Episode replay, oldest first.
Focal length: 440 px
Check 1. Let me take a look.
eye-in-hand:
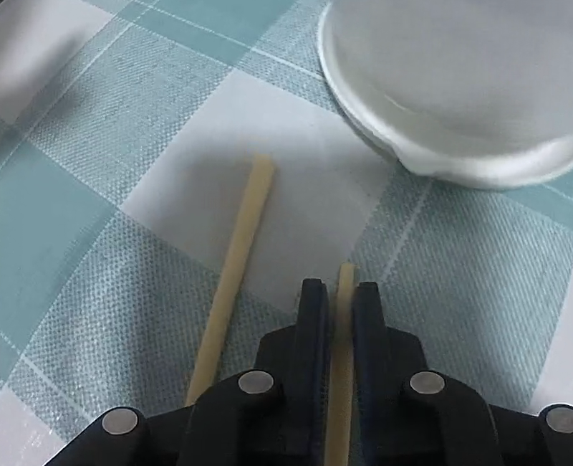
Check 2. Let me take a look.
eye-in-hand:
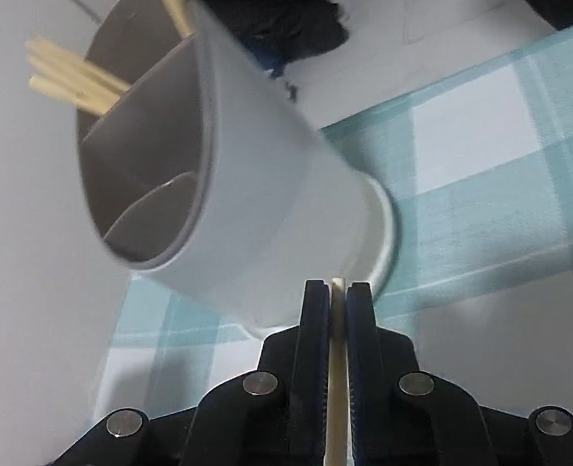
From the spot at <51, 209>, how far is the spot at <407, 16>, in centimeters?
Best guess: 113.0 centimetres.
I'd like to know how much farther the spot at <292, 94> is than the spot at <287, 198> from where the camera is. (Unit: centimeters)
Just about 108.7 centimetres.
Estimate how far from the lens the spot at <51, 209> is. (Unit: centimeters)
Roughly 104.4 centimetres from the viewpoint.
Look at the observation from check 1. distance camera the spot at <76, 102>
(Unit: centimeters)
I'd estimate 16.1 centimetres.
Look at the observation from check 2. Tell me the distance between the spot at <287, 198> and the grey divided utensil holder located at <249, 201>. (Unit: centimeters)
roughly 1.9 centimetres
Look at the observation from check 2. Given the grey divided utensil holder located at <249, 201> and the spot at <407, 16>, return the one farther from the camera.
The spot at <407, 16> is farther.
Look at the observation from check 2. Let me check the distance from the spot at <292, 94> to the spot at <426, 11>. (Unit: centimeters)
~46.8 centimetres
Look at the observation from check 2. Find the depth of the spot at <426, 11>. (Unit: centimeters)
Somewhere near 109.5 centimetres.
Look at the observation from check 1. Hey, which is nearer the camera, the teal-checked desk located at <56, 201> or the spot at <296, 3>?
The teal-checked desk located at <56, 201>.
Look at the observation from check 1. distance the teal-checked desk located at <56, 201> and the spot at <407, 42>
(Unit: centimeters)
The distance is about 12.8 centimetres.
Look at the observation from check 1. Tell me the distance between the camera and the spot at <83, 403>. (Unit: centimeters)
Roughly 12.0 centimetres.
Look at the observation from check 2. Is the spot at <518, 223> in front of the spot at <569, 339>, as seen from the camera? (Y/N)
N
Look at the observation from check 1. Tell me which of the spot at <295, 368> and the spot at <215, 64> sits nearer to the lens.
The spot at <295, 368>, by the look of it.
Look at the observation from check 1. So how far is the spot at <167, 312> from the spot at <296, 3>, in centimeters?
Just about 14.0 centimetres.
